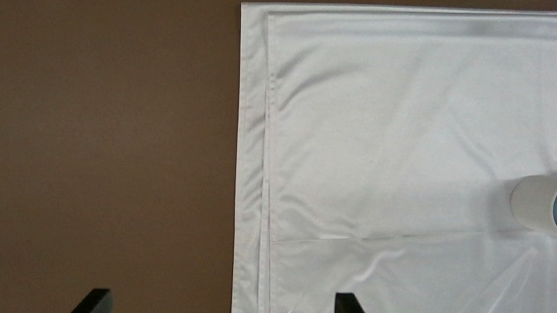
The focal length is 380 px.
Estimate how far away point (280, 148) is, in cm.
58.9
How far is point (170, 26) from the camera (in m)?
0.582
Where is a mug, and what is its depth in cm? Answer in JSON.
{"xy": [532, 206], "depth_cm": 55.3}
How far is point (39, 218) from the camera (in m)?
0.586
